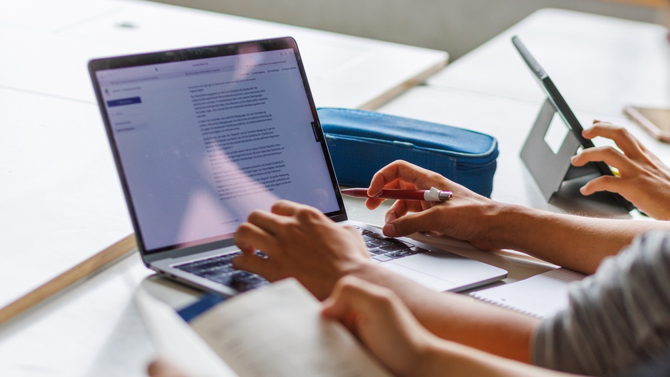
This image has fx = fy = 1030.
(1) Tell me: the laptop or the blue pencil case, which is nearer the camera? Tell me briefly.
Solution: the laptop
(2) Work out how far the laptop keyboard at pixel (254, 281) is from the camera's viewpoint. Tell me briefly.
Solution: 80.4 cm.
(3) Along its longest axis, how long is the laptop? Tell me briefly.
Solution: Approximately 36.3 cm.
